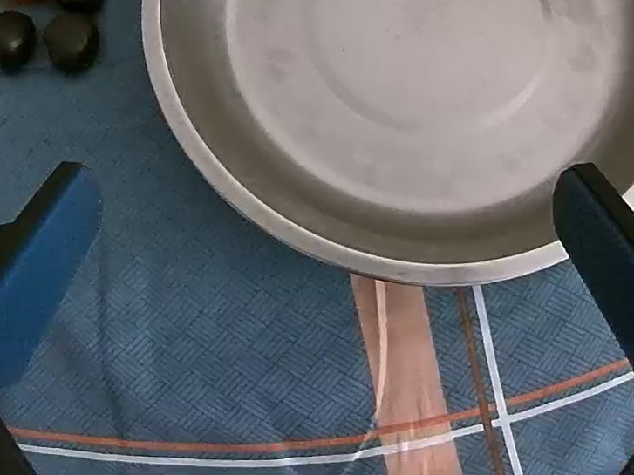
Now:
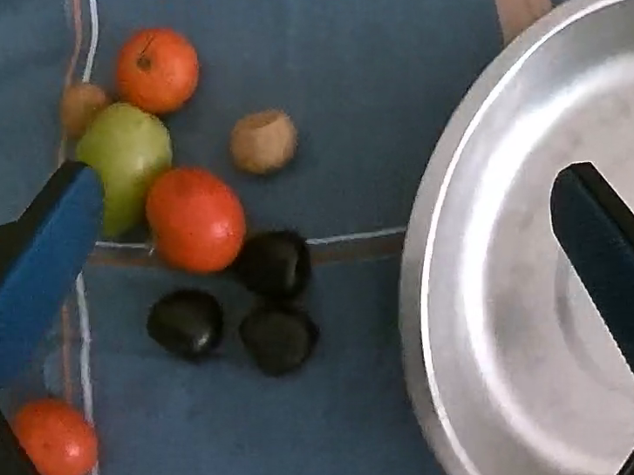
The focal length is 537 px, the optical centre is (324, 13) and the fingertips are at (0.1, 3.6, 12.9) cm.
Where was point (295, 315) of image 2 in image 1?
[82, 18]
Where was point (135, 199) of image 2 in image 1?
out of view
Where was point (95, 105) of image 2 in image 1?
out of view
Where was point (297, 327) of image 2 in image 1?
[81, 25]
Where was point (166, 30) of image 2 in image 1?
out of view
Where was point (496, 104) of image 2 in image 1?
out of view
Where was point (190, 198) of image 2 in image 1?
out of view
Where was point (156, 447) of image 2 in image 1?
out of view
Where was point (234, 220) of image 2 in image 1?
out of view
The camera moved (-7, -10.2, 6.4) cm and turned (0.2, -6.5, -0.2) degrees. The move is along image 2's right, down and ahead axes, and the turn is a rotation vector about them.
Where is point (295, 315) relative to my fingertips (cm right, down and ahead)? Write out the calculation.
Same point in image 1: (82, 18)
Lens distortion: too large to triangulate
Depth by eye ~ 16.4 cm
Right of the camera ~ -1.0 cm
Down from the camera ~ 10.5 cm
Offset = (right, down, depth) - fingertips = (-1.0, 10.5, 16.4) - (0.1, 3.6, 12.9) = (-1.1, 6.9, 3.5) cm
Is that point where the fingertips would close? no
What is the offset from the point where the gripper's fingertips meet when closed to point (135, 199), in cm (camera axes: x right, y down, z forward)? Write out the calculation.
Same point in image 1: out of view, so can't triangulate
Depth by eye ~ 18.2 cm
Right of the camera ~ -7.0 cm
Down from the camera ~ 6.9 cm
Offset = (right, down, depth) - fingertips = (-7.0, 6.9, 18.2) - (0.1, 3.6, 12.9) = (-7.1, 3.3, 5.3) cm
Is that point where the fingertips would close? no
